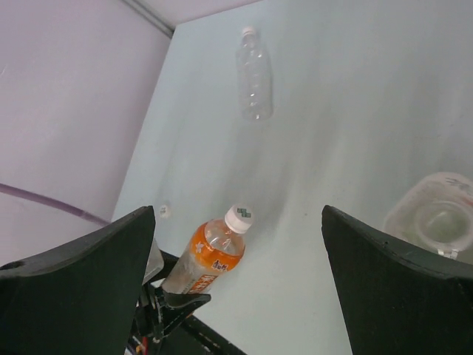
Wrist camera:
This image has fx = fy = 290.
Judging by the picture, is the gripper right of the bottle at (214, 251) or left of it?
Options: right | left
right
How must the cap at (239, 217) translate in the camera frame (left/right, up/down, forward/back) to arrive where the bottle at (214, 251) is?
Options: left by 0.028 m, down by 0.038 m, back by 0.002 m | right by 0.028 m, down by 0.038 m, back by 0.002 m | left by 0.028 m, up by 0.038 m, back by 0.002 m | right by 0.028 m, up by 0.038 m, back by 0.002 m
left by 0.028 m, down by 0.038 m, back by 0.002 m
